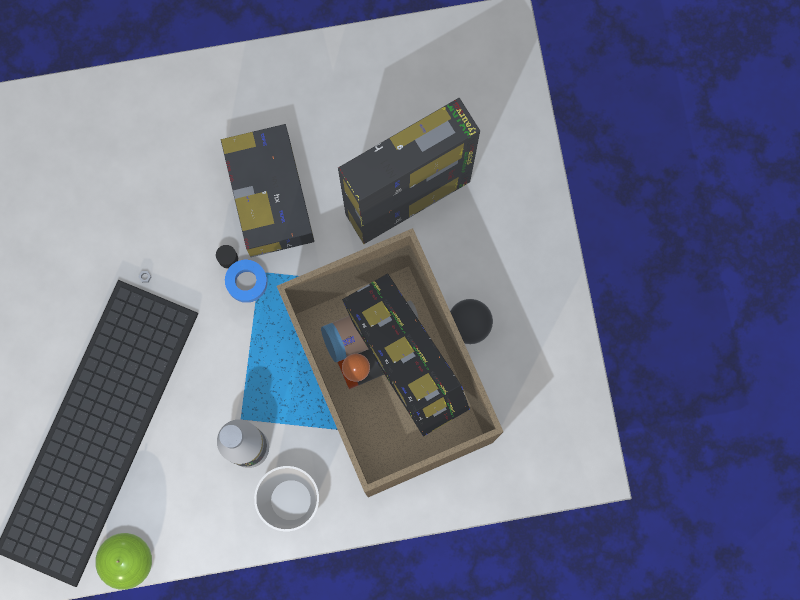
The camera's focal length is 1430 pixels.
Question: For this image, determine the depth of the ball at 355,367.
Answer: about 2.01 metres

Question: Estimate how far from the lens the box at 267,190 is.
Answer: about 2.10 metres

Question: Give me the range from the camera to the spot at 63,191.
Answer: about 2.17 metres

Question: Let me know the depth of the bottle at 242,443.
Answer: about 1.90 metres

